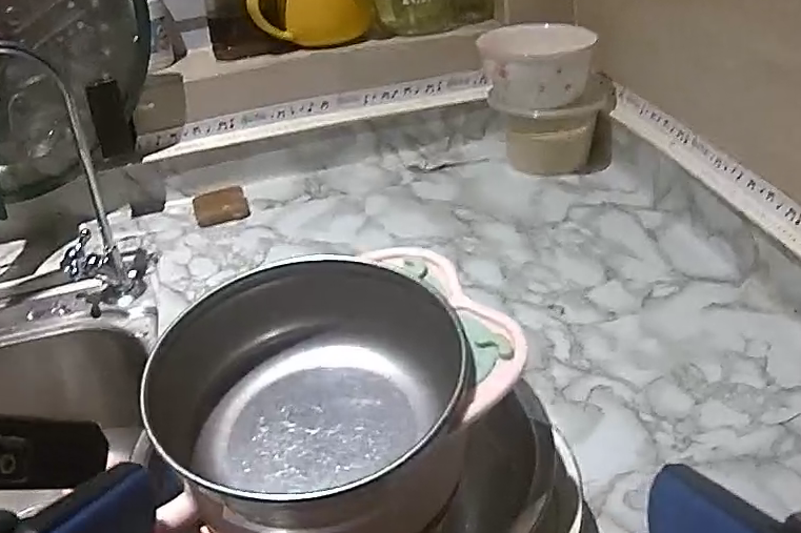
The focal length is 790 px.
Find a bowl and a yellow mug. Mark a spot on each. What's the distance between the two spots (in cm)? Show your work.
Bowl: at (536, 63), depth ~ 65.8 cm
Yellow mug: at (325, 1), depth ~ 71.3 cm
Offset in the image plane ~ 20.5 cm
Depth offset = 71.3 - 65.8 = 5.5 cm
Distance = sqrt(offset in the image plane**2 + depth offset**2) = sqrt(20.5**2 + 5.5**2) = 21.2 cm
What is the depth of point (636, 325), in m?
0.521
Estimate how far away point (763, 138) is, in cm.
52.3
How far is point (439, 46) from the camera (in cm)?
76.1
